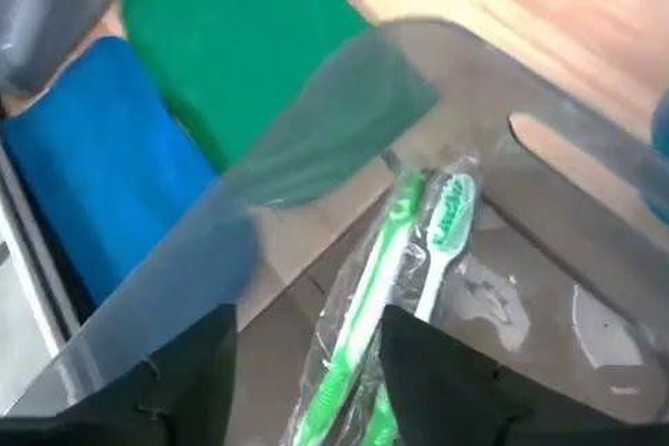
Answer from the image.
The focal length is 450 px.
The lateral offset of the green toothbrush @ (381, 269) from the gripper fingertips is 2.9 cm right.
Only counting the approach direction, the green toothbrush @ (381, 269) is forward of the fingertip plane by 6.2 cm.
